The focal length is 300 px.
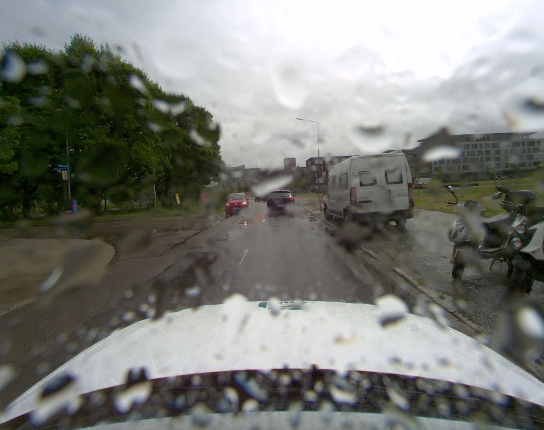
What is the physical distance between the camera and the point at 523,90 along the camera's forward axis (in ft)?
13.5

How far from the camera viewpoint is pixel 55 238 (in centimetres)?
1319

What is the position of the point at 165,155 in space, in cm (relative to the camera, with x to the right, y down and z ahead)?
(-1249, -705, 3493)

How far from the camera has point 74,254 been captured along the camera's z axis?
8.78 metres

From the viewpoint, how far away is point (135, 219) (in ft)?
66.3

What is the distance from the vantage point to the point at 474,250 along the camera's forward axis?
4471 millimetres

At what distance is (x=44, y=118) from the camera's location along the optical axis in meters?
20.0

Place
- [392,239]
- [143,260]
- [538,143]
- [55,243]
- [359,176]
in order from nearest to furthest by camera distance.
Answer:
[538,143]
[143,260]
[392,239]
[359,176]
[55,243]

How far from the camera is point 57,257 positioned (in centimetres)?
835

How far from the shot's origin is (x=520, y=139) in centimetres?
425

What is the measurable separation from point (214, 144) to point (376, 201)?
29.8 m

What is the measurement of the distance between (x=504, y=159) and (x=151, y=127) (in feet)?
95.8

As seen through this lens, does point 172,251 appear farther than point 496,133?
Yes

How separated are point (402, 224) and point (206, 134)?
90.2 ft

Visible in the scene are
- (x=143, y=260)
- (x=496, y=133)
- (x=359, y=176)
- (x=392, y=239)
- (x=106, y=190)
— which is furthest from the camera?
(x=106, y=190)

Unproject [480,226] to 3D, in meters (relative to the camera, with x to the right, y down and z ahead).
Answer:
(3.39, 0.17, 4.80)

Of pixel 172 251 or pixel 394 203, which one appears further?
pixel 394 203

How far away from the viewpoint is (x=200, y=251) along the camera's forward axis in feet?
25.4

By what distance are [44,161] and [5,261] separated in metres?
16.3

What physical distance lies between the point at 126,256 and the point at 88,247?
2927mm

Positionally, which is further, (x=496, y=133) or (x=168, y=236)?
(x=168, y=236)

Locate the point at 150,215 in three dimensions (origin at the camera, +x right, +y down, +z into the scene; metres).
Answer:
(-8.89, -0.05, 22.05)

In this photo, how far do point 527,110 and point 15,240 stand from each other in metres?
16.4
